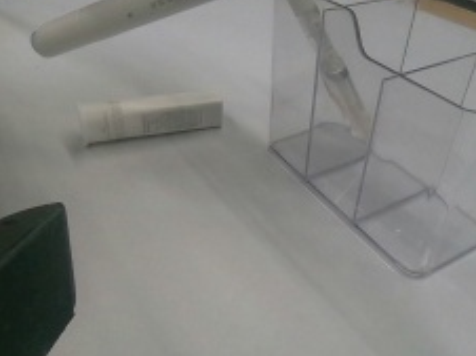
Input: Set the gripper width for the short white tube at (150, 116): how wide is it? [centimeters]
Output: around 2.3 centimeters
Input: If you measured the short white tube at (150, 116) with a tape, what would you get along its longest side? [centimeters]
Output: around 8.7 centimeters
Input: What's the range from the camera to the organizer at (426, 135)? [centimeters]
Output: around 17.0 centimeters
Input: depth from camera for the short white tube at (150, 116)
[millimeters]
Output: around 283 millimeters
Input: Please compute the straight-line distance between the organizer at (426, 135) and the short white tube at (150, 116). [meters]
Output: around 0.170 meters
